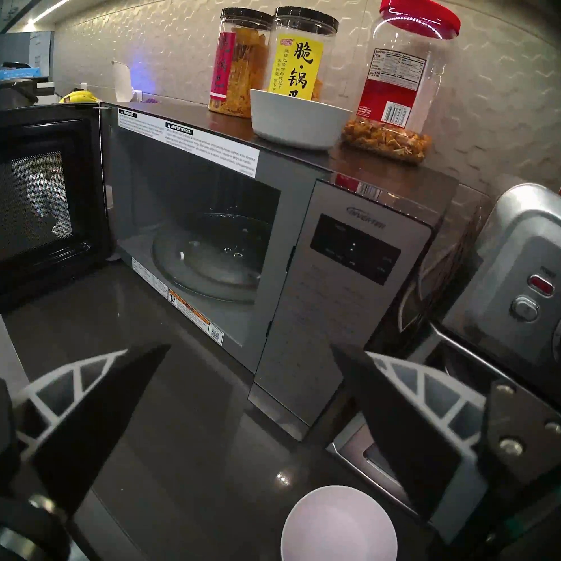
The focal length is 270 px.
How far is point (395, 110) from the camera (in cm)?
33.6
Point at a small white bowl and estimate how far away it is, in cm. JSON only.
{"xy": [293, 121], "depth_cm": 26.2}
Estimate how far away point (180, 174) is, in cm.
58.9
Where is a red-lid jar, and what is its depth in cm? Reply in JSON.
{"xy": [414, 32], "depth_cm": 29.1}
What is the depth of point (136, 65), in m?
0.861
